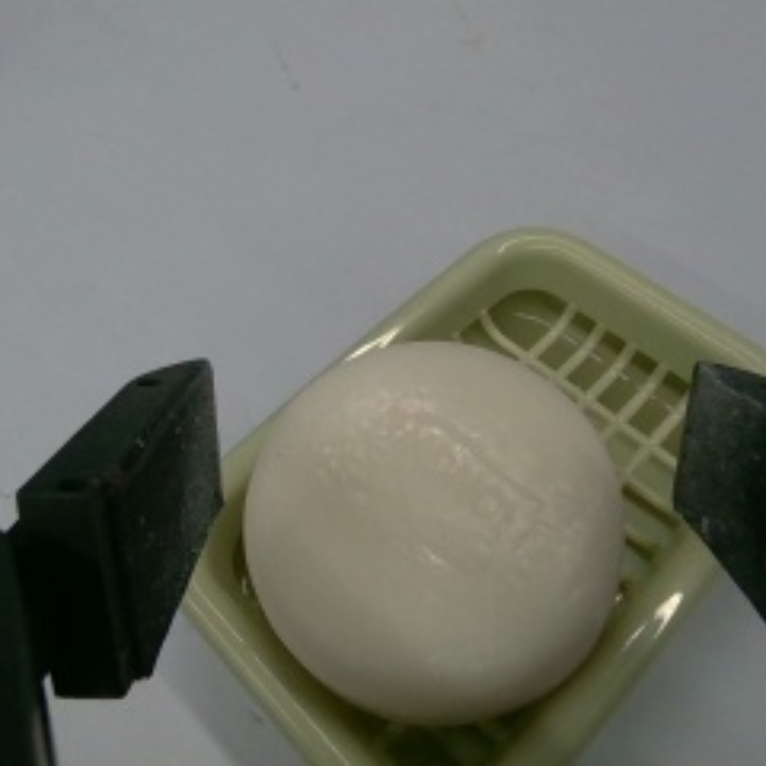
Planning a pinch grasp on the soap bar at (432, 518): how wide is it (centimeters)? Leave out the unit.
6

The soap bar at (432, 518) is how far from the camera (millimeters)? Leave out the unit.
112

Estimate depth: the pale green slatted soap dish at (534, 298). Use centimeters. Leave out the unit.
17

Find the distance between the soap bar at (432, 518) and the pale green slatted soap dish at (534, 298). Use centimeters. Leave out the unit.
8

